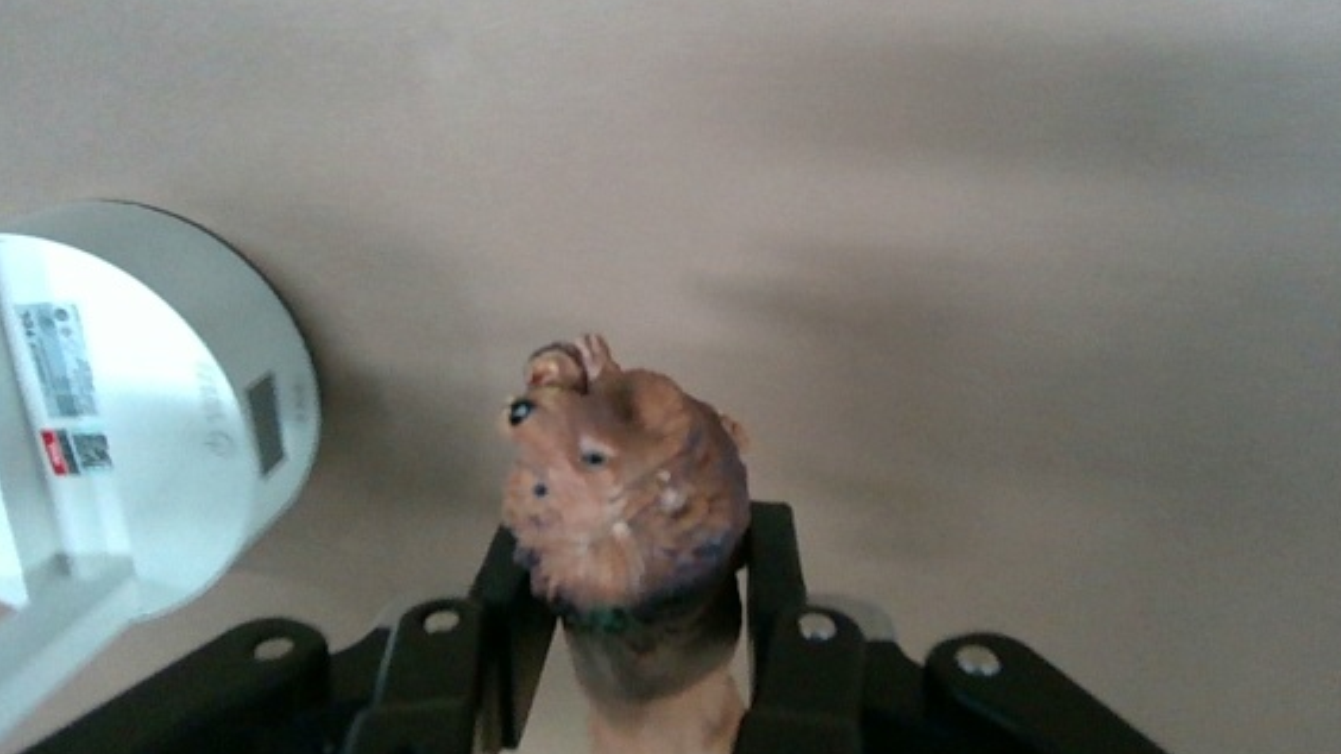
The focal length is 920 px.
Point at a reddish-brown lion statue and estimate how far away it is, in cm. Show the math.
Location: (626, 493)
Opposite edges: (526, 568), (735, 568)
Span in the image = 735 - 526 = 209 px
Real span ≈ 3.0 cm
Distance from the camera = focal length * real span / span in the image = 920 * 3.0 / 209 = 13.2 cm
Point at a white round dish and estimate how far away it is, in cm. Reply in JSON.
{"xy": [105, 398], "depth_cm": 24.7}
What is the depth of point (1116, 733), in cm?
9.7
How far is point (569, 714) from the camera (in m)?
0.299
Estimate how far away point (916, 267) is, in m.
0.249
